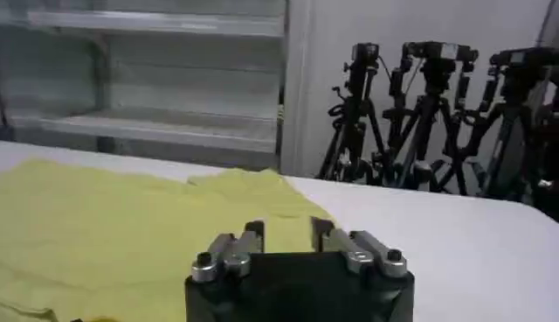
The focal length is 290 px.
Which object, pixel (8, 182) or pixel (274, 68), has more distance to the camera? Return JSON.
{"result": "pixel (274, 68)"}
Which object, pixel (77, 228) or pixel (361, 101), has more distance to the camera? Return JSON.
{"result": "pixel (361, 101)"}
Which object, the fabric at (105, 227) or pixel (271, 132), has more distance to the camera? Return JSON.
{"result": "pixel (271, 132)"}
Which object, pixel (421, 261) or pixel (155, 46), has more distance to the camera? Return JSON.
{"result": "pixel (155, 46)"}
